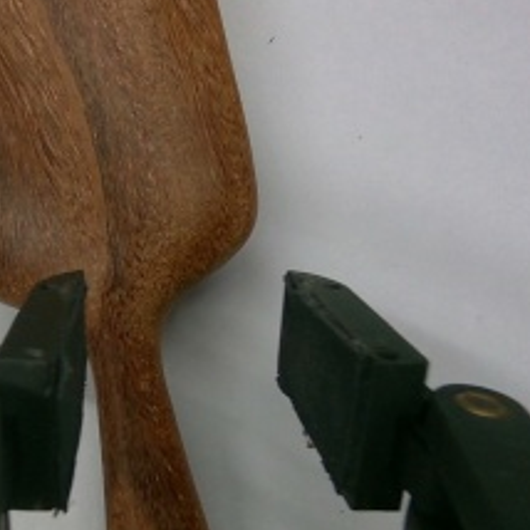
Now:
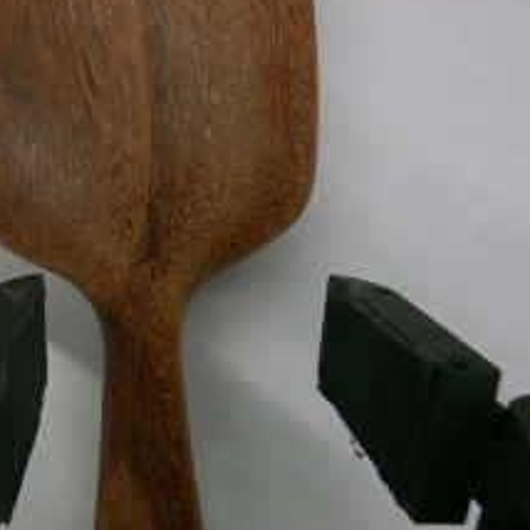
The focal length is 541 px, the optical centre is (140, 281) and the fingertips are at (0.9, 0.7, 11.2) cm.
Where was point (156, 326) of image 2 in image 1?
[132, 346]
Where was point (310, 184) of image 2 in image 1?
[253, 204]
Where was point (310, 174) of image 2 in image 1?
[251, 195]
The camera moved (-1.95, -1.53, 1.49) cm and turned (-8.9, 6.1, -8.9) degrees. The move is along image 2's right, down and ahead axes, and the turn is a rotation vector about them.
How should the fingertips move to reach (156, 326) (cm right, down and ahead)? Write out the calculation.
Same point in image 1: (132, 346)
Lens distortion: small
Without the rotation = (132, 346) rotated by (8.9, -6.1, 8.9) degrees = (71, 256)
Parallax in x = 71 - 156 = -85 px
Pixels from centre = 71 - 140 = -69 px
Depth = (focal length · move right - pixels from centre · move ahead) / parallax = (541 · (-1.95) - (-69) · 1.49) / (-85) = (-1054.95 - (-102.81)) / (-85) = -952.14 / (-85) = 11.2 cm
Right of the camera = (x - centre x) · depth / focal length = (156 - 140) · 11.2 / 541 = 0.3 cm
Down from the camera = (y - centre y) · depth / focal length = (326 - 281) · 11.2 / 541 = 0.9 cm
Offset = (right, down, depth) - fingertips = (0.3, 0.9, 11.2) - (0.9, 0.7, 11.2) = (-0.6, 0.2, 0.0) cm
If I closed now, would that point be between the fingertips? yes
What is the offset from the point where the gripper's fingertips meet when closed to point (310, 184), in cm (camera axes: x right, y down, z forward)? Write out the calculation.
Same point in image 1: (253, 204)
Lens distortion: small
Without the rotation = (253, 204) rotated by (8.9, -6.1, 8.9) degrees = (214, 133)
Parallax in x = 214 - 310 = -96 px
Pixels from centre = 214 - 140 = 74 px
Depth = (focal length · move right - pixels from centre · move ahead) / parallax = (541 · (-1.95) - 74 · 1.49) / (-96) = (-1054.95 - 110.26) / (-96) = -1165.21 / (-96) = 12.1 cm
Right of the camera = (x - centre x) · depth / focal length = (310 - 140) · 12.1 / 541 = 3.8 cm
Down from the camera = (y - centre y) · depth / focal length = (184 - 281) · 12.1 / 541 = -2.2 cm
Offset = (right, down, depth) - fingertips = (3.8, -2.2, 12.1) - (0.9, 0.7, 11.2) = (2.9, -2.9, 0.9) cm
If I closed now, would that point be between the fingertips? no
